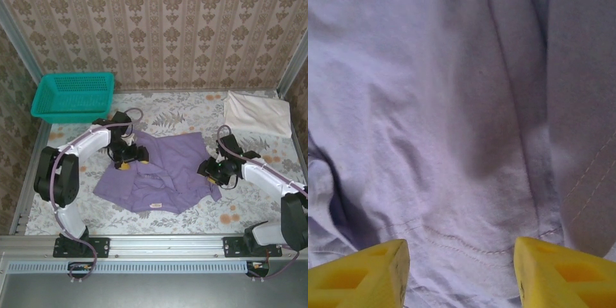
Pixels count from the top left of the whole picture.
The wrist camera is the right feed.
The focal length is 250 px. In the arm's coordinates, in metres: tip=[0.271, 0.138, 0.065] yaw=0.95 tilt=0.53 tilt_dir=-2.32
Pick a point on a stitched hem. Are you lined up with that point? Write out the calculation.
Stitched hem: at (463, 247)
Going straight down, the gripper lands at: (508, 189)
Gap right in the picture ≈ -0.027 m
Gap up in the picture ≈ -0.049 m
Picture right, in the arm's axes = (cos(yaw), sin(yaw)) = (cos(0.95), sin(0.95)) = (0.582, 0.813)
Picture up, in the arm's axes = (-sin(yaw), cos(yaw)) = (-0.813, 0.582)
Move = gap right × picture right + gap up × picture up = -0.027 × (0.582, 0.813) + (-0.049) × (-0.813, 0.582) = (0.024, -0.050) m
New position = tip + move = (0.271, 0.138) + (0.024, -0.050) = (0.295, 0.088) m
Distance to move = √(0.024² + (-0.050)²) = 0.055 m
Lined up (within 0.02 m)? 0.055 ≥ 0.02, so no
